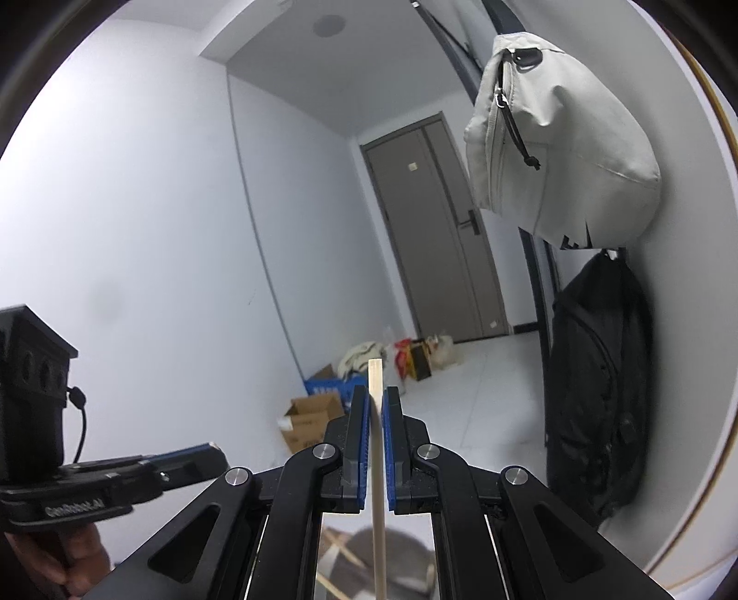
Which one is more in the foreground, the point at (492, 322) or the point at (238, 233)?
the point at (238, 233)

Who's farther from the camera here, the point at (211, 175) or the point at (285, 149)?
the point at (285, 149)

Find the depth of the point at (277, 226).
around 143 centimeters

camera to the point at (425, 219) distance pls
around 231 centimeters

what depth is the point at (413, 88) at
around 192 centimeters

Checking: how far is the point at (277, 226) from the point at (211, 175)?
around 48 centimeters

